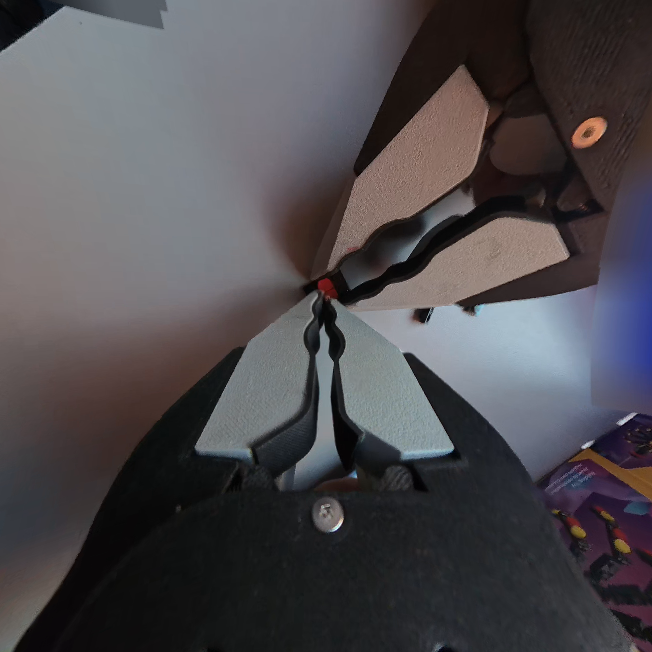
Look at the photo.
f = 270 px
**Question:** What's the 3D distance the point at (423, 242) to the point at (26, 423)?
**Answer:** Estimated: 0.245 metres.

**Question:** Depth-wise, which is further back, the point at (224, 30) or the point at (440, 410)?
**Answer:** The point at (224, 30) is deeper.

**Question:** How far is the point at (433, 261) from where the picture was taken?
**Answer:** It's 0.108 metres away.

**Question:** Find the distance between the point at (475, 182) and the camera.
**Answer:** I'd estimate 0.121 metres.

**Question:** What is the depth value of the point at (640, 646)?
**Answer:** 0.117 metres from the camera.

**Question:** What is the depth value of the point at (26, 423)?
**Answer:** About 0.158 metres.

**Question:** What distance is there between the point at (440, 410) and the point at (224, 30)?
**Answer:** My estimate is 0.196 metres.

